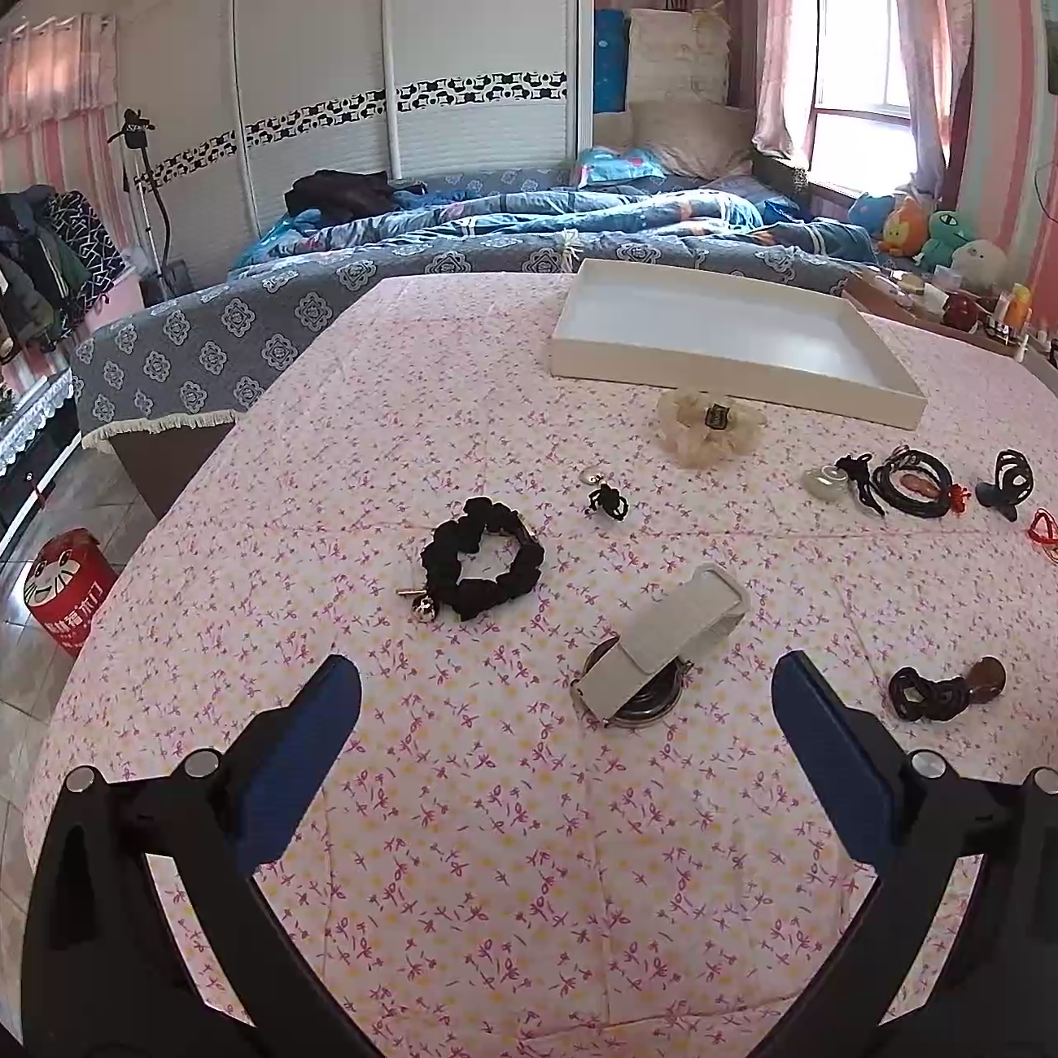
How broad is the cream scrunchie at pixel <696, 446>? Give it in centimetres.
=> The cream scrunchie at pixel <696, 446>: about 7.1 centimetres.
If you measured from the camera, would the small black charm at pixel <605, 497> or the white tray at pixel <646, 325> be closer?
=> the small black charm
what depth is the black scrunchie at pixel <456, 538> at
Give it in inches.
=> Estimated at 10.1 inches.
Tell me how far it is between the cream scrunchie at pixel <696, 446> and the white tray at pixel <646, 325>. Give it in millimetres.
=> Best guess: 216 millimetres.
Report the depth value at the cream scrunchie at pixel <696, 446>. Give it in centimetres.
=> 31.5 centimetres from the camera.
